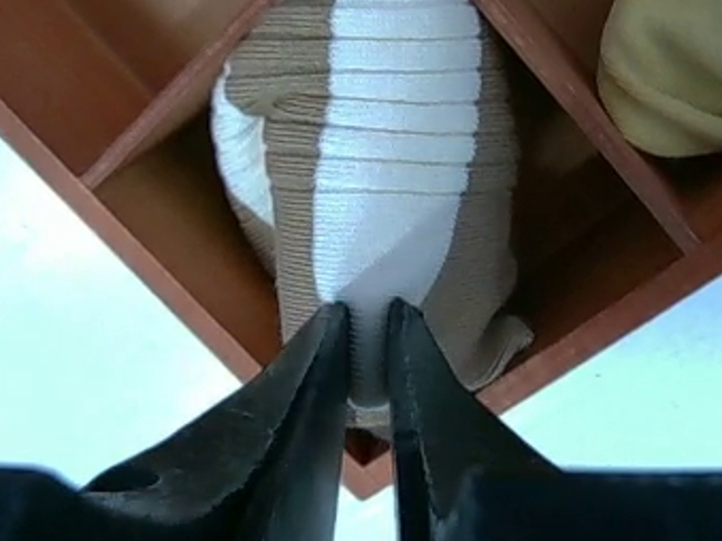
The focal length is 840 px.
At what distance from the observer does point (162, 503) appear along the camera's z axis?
0.069 m

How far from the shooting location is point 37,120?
0.561ft

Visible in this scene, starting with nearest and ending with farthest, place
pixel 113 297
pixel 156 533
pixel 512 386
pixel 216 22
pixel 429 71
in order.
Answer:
pixel 156 533 → pixel 429 71 → pixel 512 386 → pixel 216 22 → pixel 113 297

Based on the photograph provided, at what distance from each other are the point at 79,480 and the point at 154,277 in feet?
0.384

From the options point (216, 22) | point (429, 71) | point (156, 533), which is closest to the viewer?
point (156, 533)

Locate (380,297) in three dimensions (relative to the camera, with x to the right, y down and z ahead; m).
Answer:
(0.003, 0.005, 0.150)

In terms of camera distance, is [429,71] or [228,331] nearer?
[429,71]

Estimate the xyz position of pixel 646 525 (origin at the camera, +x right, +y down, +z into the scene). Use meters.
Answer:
(0.011, 0.010, 0.033)

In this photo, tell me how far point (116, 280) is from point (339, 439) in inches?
4.59

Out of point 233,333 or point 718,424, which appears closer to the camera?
point 233,333

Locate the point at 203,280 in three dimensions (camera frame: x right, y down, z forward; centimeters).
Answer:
(-3.4, 0.2, 18.2)

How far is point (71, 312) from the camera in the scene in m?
0.239

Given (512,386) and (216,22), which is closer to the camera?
(512,386)

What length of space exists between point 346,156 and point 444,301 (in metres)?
0.032

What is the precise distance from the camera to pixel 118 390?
0.811 ft

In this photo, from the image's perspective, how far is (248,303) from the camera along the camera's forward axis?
18.9cm

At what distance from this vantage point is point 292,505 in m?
0.085

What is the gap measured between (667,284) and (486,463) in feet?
0.284

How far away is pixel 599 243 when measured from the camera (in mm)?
186

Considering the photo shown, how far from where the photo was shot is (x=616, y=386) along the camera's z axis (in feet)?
0.698

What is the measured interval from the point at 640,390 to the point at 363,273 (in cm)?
9.9

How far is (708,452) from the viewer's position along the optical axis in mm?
215

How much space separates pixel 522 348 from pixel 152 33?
11.4 cm
